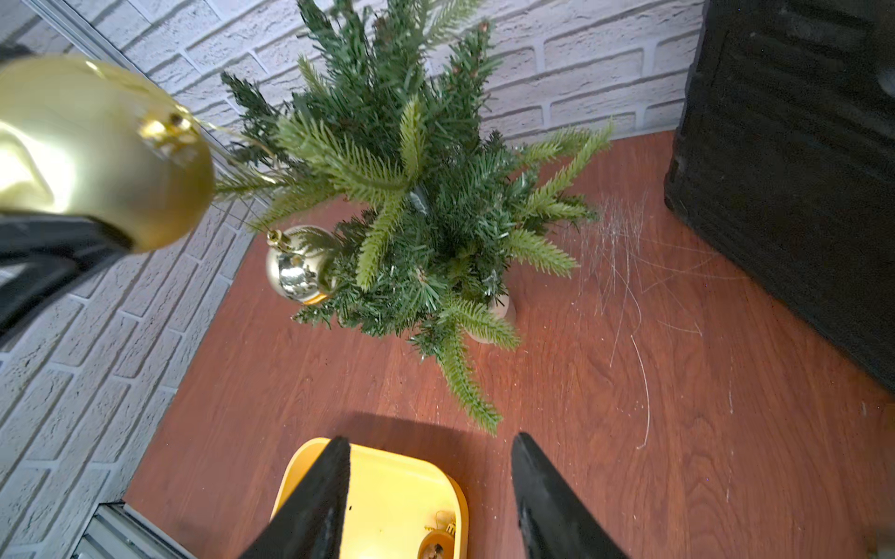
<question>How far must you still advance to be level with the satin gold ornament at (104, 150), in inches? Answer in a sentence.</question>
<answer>In the gripper's forward direction, the gap from the tips to the satin gold ornament at (104, 150) measures 1.3 in.</answer>
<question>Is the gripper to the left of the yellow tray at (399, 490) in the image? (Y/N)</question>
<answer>N.</answer>
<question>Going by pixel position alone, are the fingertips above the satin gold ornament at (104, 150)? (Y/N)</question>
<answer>N.</answer>
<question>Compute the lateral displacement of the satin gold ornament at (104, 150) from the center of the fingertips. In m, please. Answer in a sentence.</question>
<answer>Lining my fingers up with the satin gold ornament at (104, 150) takes a sideways move of 0.097 m to the left.</answer>
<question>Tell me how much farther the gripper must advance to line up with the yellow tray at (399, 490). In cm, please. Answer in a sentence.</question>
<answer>The axial distance from the jaws to the yellow tray at (399, 490) is 18.4 cm.</answer>
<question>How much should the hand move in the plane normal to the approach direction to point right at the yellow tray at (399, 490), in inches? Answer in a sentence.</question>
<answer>To line the gripper up with the yellow tray at (399, 490) in its own frame, it should move 1.8 in to the left and 12.8 in down.</answer>
